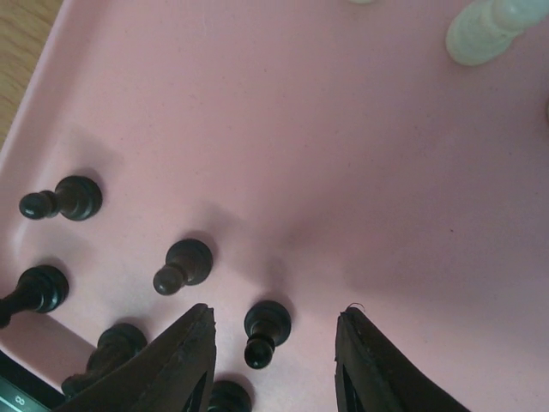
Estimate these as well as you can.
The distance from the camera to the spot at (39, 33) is 0.113 m.
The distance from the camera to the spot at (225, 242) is 0.112 m.
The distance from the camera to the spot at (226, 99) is 0.105 m.
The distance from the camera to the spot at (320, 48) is 0.099 m.
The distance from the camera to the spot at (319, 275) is 0.109 m.
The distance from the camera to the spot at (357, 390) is 0.076 m.
